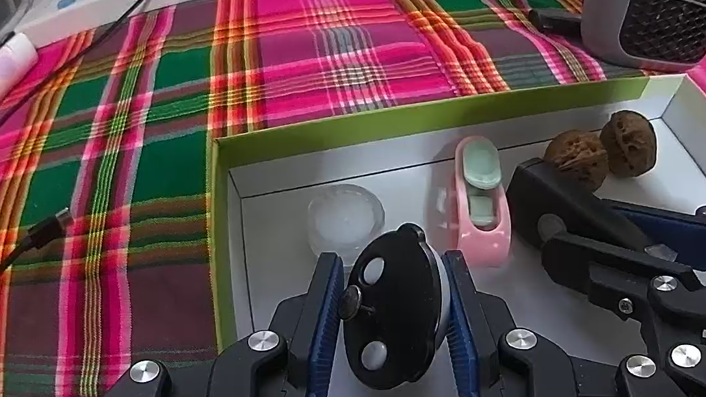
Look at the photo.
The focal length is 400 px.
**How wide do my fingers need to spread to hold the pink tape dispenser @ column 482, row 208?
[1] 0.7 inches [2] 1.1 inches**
[1]

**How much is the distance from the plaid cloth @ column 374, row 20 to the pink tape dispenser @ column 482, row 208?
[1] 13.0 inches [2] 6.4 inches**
[2]

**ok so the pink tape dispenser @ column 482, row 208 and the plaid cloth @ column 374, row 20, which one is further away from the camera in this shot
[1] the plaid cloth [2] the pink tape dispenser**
[1]

